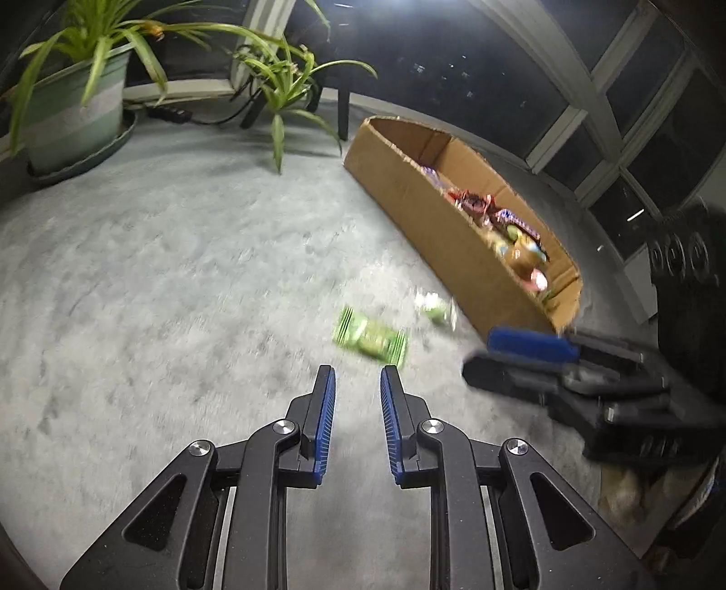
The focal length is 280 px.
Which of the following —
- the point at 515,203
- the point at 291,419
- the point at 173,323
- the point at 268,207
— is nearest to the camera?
the point at 291,419

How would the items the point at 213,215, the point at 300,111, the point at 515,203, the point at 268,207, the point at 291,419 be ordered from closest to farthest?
the point at 291,419
the point at 213,215
the point at 268,207
the point at 300,111
the point at 515,203

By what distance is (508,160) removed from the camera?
0.677 meters

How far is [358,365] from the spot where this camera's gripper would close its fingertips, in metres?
0.032

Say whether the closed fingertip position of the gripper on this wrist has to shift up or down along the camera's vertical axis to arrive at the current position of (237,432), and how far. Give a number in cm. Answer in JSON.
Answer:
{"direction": "down", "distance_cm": 2.9}

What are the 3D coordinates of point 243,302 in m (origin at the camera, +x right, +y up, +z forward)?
(-0.067, 0.000, 0.156)

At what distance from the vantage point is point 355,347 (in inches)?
6.55

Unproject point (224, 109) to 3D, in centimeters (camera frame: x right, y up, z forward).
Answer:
(-17.4, 25.2, 27.2)

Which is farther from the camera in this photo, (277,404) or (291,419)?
(277,404)

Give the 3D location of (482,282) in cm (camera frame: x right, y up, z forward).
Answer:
(9.2, 1.4, 19.3)

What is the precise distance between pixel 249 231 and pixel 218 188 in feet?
0.192

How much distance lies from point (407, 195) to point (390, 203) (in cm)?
2.5

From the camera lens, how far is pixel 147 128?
208 millimetres

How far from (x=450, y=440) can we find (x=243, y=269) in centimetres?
15.2

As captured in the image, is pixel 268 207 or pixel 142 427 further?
pixel 268 207

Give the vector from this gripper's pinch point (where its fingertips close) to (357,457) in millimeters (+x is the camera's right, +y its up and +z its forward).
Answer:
(0, -48, 1)

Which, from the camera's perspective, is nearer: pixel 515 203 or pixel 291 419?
pixel 291 419

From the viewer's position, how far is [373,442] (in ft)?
0.458

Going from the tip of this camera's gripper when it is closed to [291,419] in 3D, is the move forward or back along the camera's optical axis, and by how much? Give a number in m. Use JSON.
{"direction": "back", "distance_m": 0.047}

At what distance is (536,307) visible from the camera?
162 mm

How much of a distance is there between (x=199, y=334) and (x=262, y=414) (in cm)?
5.5

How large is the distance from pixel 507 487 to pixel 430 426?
30mm

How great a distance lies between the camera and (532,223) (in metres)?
0.283

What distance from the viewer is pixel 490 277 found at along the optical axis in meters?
0.185

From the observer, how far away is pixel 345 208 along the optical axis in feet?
0.781

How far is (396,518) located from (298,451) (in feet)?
0.310

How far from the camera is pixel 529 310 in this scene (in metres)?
0.168
